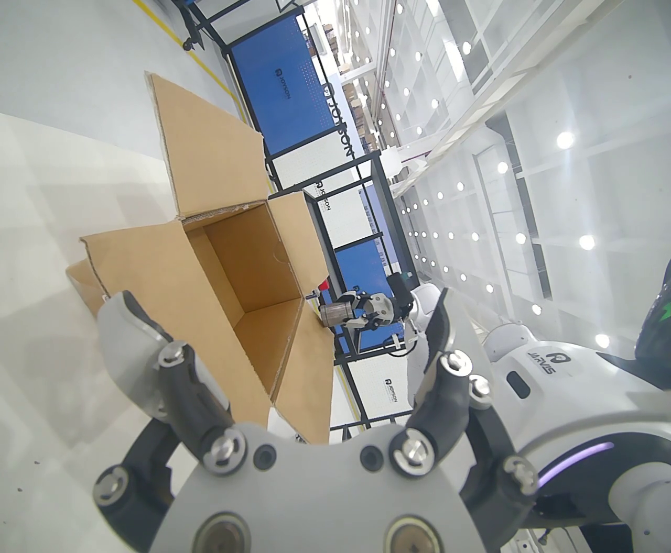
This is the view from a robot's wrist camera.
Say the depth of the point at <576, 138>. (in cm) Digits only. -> 328.6
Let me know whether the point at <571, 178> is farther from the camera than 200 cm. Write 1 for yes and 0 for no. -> 1
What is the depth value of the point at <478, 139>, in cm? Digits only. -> 466.4
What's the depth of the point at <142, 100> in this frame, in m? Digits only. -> 1.396
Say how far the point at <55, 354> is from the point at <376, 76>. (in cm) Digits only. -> 694.5
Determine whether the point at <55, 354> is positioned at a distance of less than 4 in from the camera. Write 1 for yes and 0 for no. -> 0
